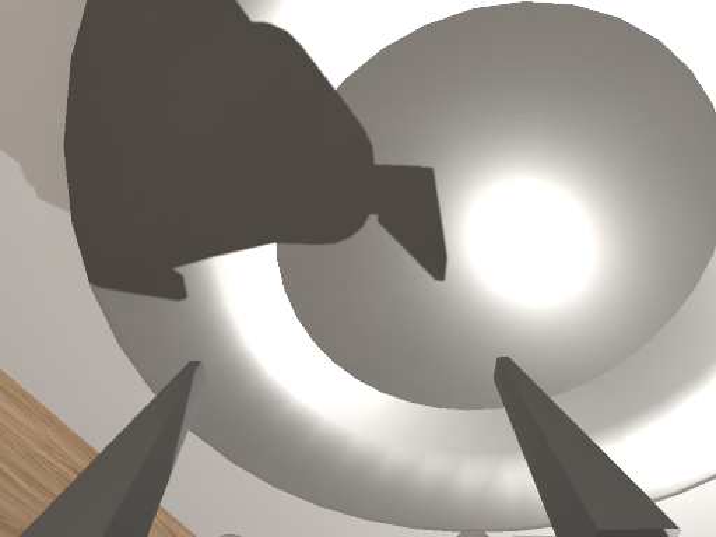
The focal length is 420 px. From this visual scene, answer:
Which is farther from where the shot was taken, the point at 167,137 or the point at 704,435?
the point at 704,435

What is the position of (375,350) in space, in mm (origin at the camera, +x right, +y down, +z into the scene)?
(6, 30, 151)

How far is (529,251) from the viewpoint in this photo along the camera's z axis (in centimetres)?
13.0

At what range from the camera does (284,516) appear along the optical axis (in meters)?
0.210

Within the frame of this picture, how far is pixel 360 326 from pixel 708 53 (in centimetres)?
12.0

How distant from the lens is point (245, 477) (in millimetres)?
196

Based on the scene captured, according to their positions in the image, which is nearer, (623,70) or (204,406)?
(623,70)

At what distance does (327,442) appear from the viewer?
162mm

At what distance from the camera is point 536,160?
116 millimetres

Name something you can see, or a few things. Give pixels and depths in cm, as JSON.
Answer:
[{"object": "plate", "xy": [409, 235], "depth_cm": 12.9}]

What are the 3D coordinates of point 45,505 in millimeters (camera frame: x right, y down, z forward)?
(-1346, 1020, 1788)

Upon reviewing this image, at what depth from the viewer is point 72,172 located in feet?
0.341

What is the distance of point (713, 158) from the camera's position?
0.375ft

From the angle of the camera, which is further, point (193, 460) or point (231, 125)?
point (193, 460)

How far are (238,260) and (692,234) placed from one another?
139 mm

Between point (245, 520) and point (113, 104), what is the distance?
0.204 m

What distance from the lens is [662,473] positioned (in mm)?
154

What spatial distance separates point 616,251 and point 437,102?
2.87 inches
